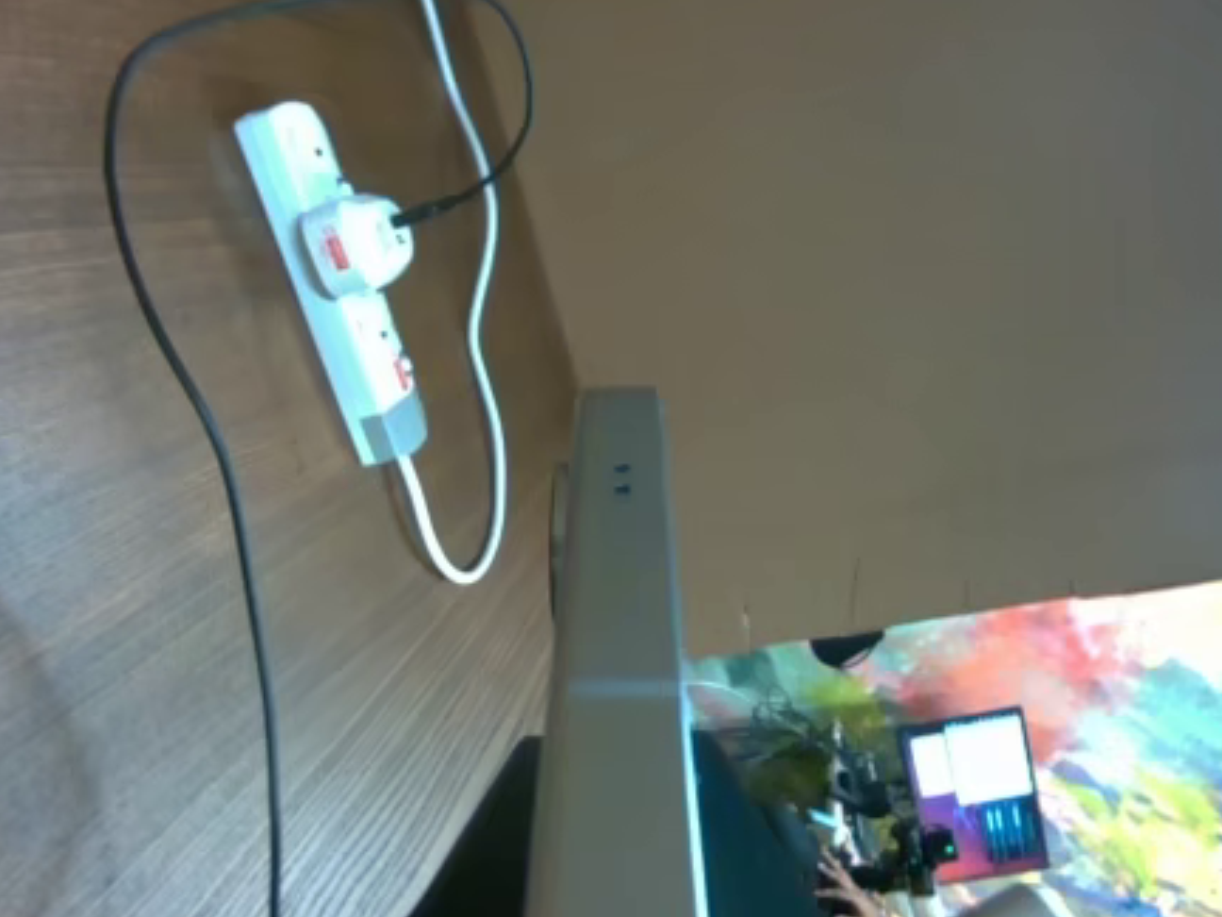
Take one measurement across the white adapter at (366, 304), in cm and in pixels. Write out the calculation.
Actual size ≈ 20.4 cm
Endpoints: (292, 101), (418, 444)
Apparent size = sqrt((418 - 292)^2 + (444 - 101)^2) = 365 px
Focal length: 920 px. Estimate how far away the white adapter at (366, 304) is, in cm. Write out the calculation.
Distance from the camera = focal length * actual size / apparent size = 920 * 20.4 / 365 = 51.4 cm
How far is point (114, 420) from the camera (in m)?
0.372
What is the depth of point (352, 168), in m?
0.591
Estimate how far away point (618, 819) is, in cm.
7.0
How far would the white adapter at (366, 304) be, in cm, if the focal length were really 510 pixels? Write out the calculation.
Distance from the camera = focal length * actual size / apparent size = 510 * 20.4 / 365 = 28.5 cm
